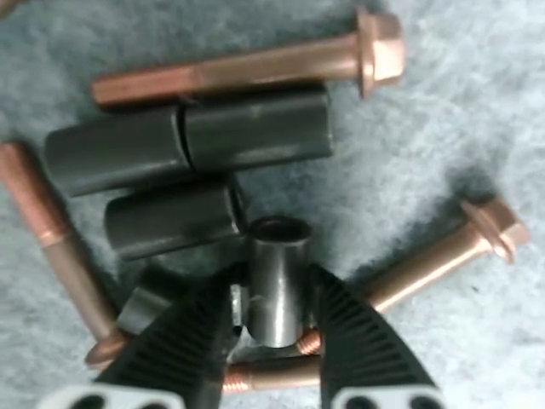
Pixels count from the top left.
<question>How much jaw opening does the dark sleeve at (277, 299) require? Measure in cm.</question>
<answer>Roughly 1.7 cm</answer>
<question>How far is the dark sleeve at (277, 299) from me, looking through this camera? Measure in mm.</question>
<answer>Roughly 101 mm</answer>
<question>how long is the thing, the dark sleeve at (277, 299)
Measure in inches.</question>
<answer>Roughly 1.4 in</answer>
